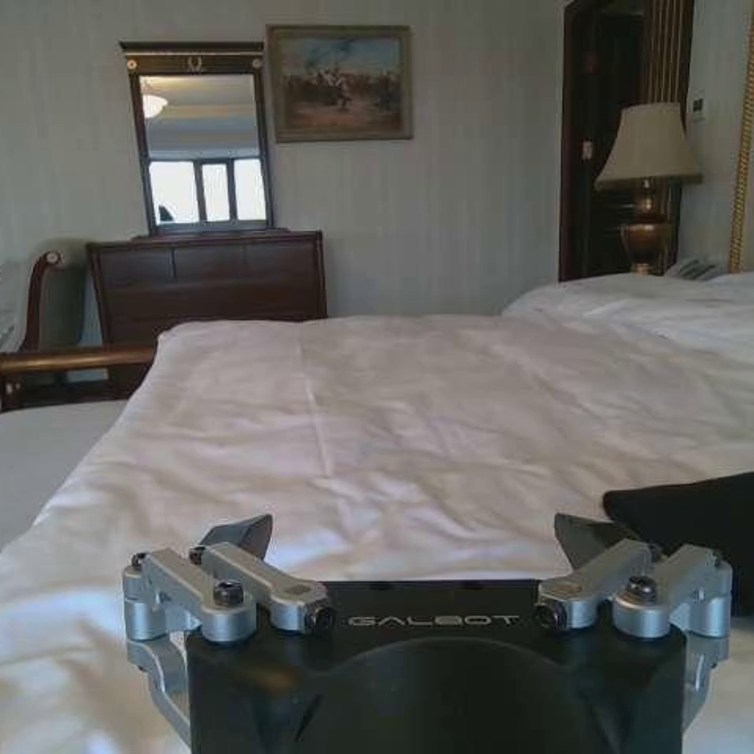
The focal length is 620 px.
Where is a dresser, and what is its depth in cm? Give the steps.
Pixel: (156, 281)
Edge pixels: (96, 296), (322, 267)
Apparent size = √((322 - 96)² + (296 - 267)²) = 228 px
Actual size ≈ 113.3 cm
Distance = focal length · actual size / apparent size = 620 · 113.3 / 228 = 308.1 cm
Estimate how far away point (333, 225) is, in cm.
368.2
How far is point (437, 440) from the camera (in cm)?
75.1
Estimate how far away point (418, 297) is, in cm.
388.4
